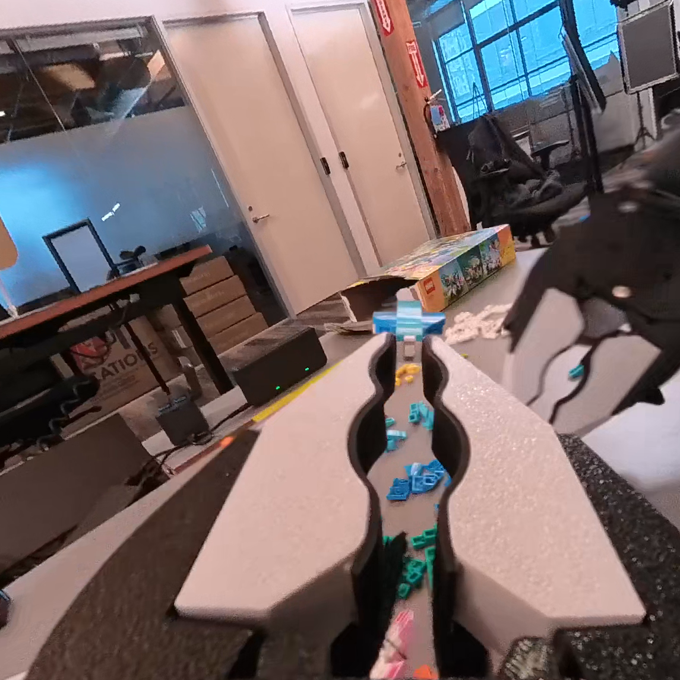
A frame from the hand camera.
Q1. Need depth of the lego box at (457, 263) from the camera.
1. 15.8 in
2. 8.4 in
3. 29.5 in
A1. 3

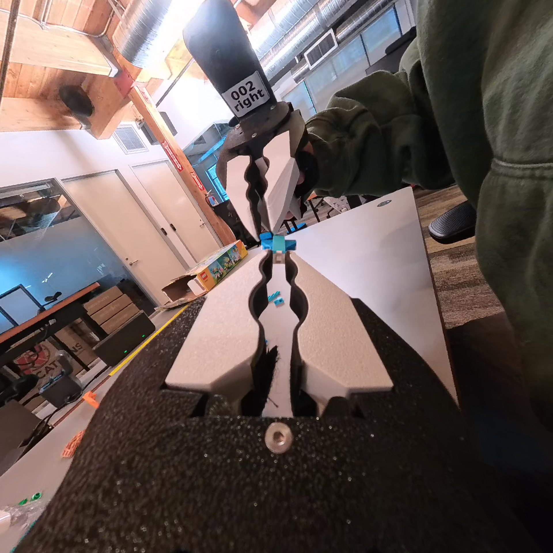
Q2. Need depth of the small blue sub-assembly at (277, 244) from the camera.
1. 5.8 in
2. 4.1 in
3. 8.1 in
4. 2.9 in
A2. 1

